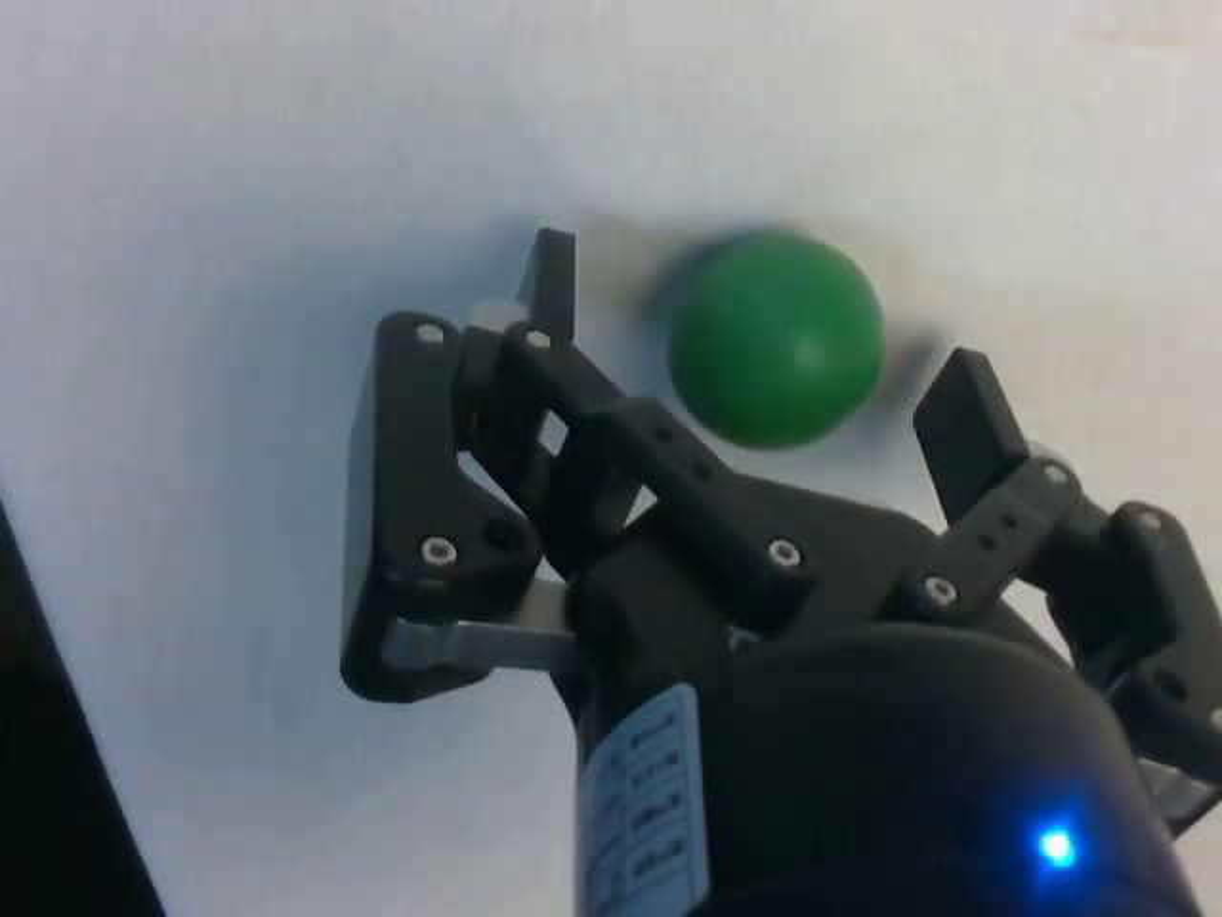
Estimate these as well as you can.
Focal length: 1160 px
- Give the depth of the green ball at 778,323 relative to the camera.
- 21.7 cm.
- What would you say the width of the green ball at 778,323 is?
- 4.1 cm.
